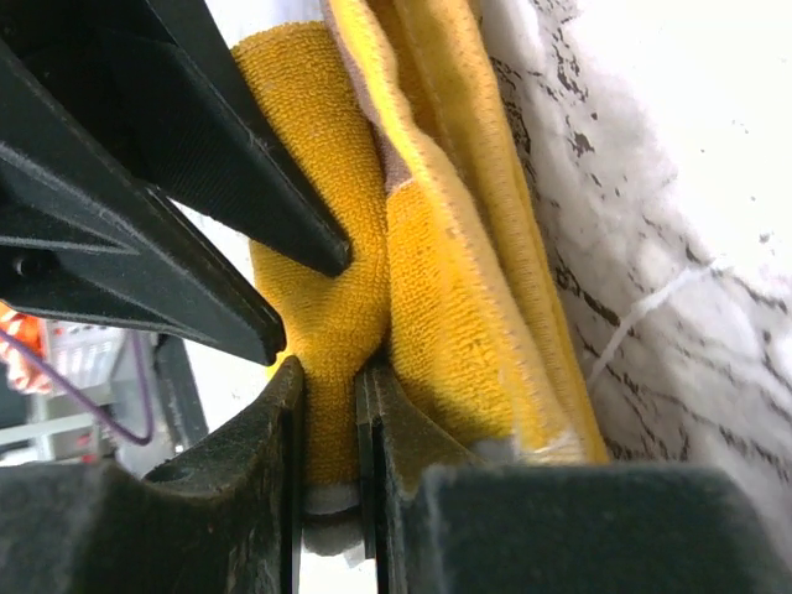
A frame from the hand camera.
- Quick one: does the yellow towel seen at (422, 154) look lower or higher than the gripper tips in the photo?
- The yellow towel seen at (422, 154) is higher in the photo.
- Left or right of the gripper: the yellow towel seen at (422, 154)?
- Right, that's it.
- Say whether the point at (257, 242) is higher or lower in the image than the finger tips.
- In the image, the point at (257, 242) appears higher than the finger tips.
